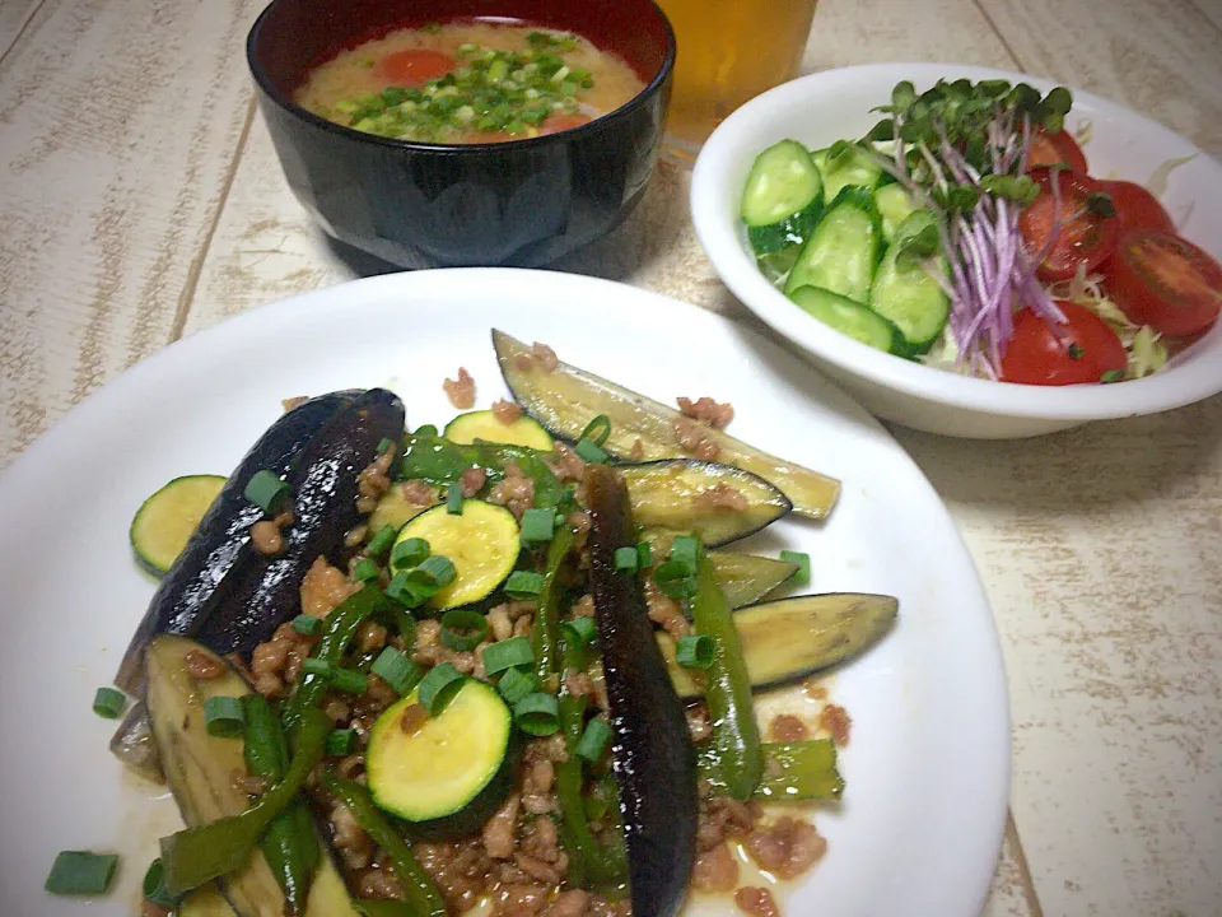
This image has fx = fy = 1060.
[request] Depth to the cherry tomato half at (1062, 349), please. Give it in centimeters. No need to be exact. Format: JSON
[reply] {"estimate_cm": 29}
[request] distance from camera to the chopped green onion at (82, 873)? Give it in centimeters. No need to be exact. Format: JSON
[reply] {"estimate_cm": 21}
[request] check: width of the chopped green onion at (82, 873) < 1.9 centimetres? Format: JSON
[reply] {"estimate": true}
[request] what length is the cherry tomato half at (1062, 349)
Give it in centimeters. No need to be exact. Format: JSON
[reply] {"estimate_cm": 3}
